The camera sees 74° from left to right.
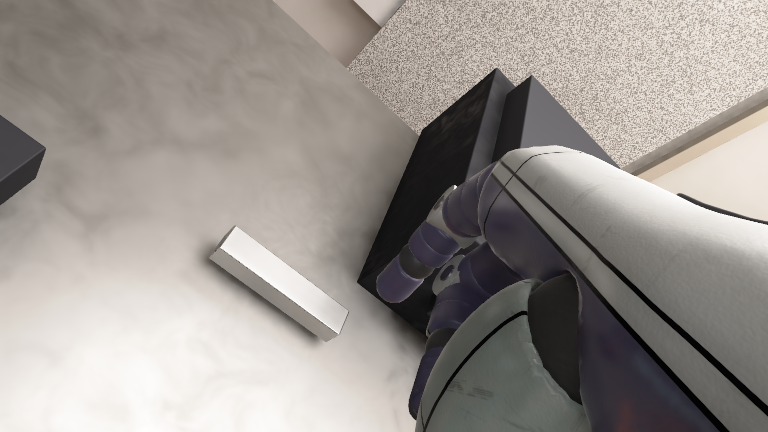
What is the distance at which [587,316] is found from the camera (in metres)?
0.072

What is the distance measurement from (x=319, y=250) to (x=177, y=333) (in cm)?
20.9

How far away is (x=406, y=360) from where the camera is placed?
0.657 meters

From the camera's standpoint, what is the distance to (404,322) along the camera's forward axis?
68.6 cm

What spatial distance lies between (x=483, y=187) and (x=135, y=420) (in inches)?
16.86

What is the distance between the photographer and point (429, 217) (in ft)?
0.573

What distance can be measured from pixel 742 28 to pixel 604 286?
4.626 ft

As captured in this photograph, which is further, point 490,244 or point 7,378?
point 7,378

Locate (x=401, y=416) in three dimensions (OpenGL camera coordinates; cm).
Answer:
(2.1, -23.9, -61.2)

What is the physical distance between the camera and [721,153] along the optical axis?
1454 millimetres

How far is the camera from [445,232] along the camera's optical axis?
0.564ft

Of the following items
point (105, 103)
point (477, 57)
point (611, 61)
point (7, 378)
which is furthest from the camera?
point (477, 57)

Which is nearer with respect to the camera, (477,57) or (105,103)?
(105,103)

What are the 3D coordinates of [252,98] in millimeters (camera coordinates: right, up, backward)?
(-179, 160, -699)

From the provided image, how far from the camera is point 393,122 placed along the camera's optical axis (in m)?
0.888

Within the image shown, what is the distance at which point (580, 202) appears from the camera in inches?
3.55

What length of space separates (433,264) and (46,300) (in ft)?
1.316

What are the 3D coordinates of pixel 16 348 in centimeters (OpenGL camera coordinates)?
(-29.1, -10.5, -40.7)

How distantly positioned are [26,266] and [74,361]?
92mm

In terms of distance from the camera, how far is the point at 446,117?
2.806ft

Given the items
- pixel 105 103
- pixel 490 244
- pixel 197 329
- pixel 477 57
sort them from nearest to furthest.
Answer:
pixel 490 244 → pixel 197 329 → pixel 105 103 → pixel 477 57

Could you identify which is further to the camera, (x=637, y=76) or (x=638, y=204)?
(x=637, y=76)

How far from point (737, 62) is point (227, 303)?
128.6 cm
